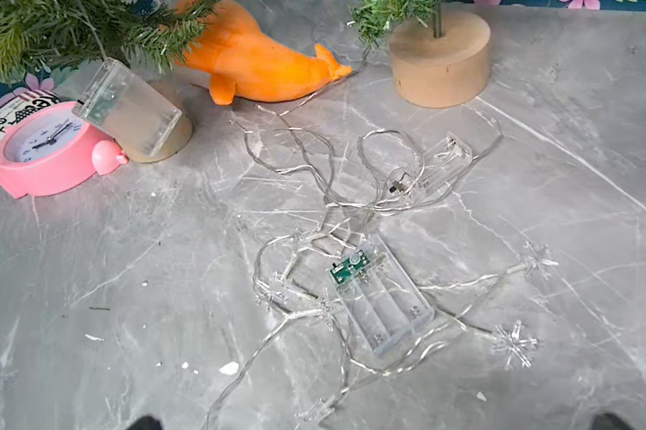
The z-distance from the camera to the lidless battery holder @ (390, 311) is 32.0 centimeters.
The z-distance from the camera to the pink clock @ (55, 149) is 46.8 centimeters.
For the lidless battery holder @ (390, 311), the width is 5.4 centimeters.
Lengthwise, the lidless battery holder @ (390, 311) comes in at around 8.0 centimeters.
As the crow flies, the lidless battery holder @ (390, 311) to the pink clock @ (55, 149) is 41.0 centimeters.
